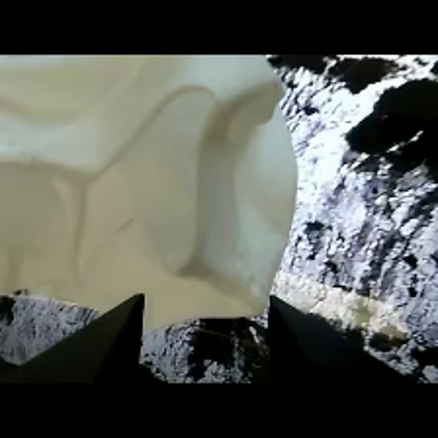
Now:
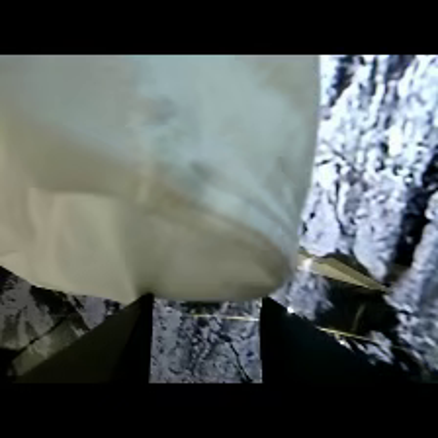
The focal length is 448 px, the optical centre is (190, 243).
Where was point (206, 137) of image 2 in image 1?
[186, 215]
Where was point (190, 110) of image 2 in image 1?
[177, 197]
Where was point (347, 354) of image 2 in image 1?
on the gripper
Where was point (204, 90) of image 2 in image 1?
[186, 185]
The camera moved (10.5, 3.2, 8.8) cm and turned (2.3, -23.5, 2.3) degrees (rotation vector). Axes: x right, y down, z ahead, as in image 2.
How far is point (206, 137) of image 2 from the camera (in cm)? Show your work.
Same point in image 1: (186, 215)
Lens distortion: small
Without the rotation = (186, 215) rotated by (-2.3, 23.5, -2.3) degrees = (379, 228)
Parallax in x = 379 - 206 = 173 px
Pixels from centre = 379 - 190 = 189 px
Depth = (focal length * move right - pixels from centre * move ahead) / parallax = (448 * 10.5 - 189 * 8.8) / 173 = (4704 - 1663.2) / 173 = 3040.8 / 173 = 17.6 cm
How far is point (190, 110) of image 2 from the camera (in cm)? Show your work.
Same point in image 1: (177, 197)
Lens distortion: small
Without the rotation = (177, 197) rotated by (-2.3, 23.5, -2.3) degrees = (368, 209)
Parallax in x = 368 - 190 = 178 px
Pixels from centre = 368 - 190 = 178 px
Depth = (focal length * move right - pixels from centre * move ahead) / parallax = (448 * 10.5 - 178 * 8.8) / 178 = (4704 - 1566.4) / 178 = 3137.6 / 178 = 17.6 cm
